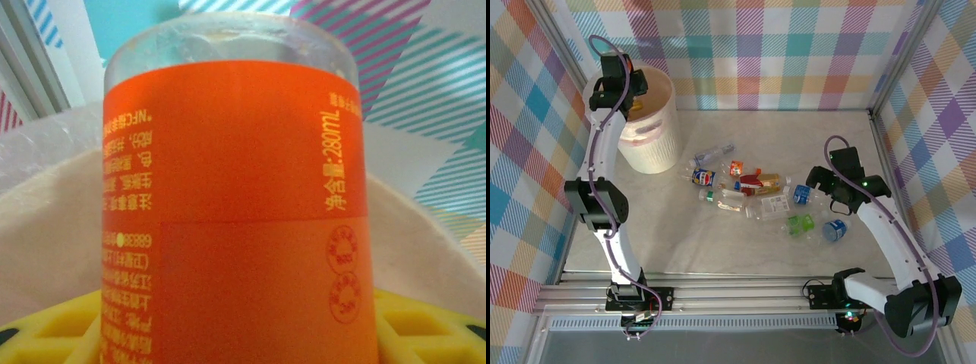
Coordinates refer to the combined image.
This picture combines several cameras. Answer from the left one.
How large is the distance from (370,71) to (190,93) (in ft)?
0.74

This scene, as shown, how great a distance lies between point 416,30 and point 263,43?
0.21 meters

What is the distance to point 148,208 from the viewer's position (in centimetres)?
5.3

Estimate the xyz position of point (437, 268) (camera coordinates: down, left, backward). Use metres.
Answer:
(0.044, -0.101, -0.150)

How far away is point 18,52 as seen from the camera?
286mm

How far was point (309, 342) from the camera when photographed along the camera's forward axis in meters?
0.05

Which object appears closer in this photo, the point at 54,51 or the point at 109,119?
the point at 109,119

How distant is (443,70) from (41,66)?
1.218 feet

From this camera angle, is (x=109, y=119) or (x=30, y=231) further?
(x=30, y=231)

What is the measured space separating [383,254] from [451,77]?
0.503ft

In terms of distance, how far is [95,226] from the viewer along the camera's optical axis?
191 mm

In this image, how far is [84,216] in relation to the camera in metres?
0.18

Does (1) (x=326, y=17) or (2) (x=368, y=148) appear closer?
(1) (x=326, y=17)

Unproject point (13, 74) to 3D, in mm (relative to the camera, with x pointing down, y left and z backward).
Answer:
(-111, 229, -300)

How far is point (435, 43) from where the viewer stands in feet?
0.68

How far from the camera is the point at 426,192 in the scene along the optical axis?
317 mm

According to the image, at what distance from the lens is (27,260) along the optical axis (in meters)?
0.16

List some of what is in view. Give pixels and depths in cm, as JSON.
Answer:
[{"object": "orange-labelled bottle", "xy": [236, 212], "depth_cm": 5.0}]
